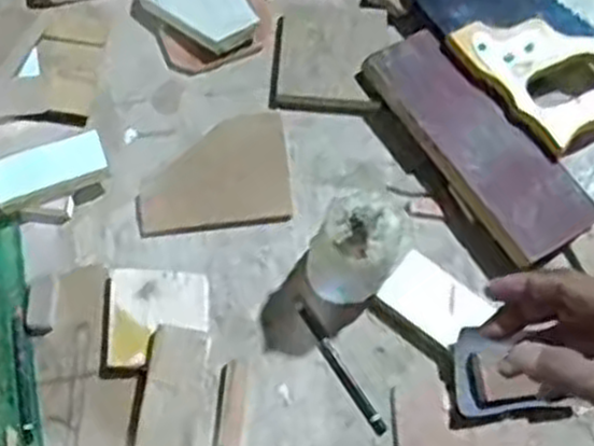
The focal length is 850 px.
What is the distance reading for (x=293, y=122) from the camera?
0.756m

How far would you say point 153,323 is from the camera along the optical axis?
677mm

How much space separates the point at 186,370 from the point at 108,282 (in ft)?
0.339

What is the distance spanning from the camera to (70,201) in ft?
2.353

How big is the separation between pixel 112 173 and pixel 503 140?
0.334 m

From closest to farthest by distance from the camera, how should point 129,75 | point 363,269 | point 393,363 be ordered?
point 363,269 < point 393,363 < point 129,75

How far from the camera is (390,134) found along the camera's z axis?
75.2 centimetres

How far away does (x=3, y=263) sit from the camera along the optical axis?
702 millimetres

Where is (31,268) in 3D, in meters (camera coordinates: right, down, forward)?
(-0.223, 0.038, 0.701)

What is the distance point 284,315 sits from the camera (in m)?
0.705

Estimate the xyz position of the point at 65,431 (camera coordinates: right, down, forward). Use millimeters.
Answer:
(-184, 166, 661)

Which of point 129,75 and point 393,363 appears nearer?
point 393,363

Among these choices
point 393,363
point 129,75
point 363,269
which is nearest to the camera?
point 363,269

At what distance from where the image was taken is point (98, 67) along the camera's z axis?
766mm

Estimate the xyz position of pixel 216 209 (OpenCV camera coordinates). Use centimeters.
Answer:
(-6.9, -1.1, 72.7)

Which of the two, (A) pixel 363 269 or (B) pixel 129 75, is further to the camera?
(B) pixel 129 75

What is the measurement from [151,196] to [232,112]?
10.9cm

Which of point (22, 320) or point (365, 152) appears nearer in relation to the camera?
point (22, 320)

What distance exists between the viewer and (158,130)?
0.748 metres

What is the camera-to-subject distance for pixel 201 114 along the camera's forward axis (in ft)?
2.510

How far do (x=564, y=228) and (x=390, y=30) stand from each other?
23.1 centimetres

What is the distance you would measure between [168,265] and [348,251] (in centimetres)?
17.5

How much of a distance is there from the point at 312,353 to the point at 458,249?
0.153 metres
